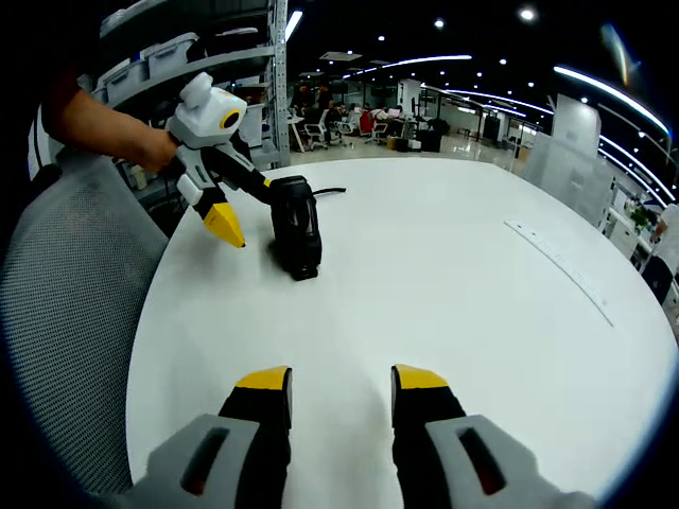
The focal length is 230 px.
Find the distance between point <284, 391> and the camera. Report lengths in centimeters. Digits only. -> 8.1
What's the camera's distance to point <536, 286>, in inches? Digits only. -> 8.4
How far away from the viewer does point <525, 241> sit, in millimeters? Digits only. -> 298
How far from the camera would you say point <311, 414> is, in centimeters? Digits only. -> 12.5
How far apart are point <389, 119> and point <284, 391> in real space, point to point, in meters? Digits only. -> 5.513
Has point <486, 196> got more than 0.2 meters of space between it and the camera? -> yes
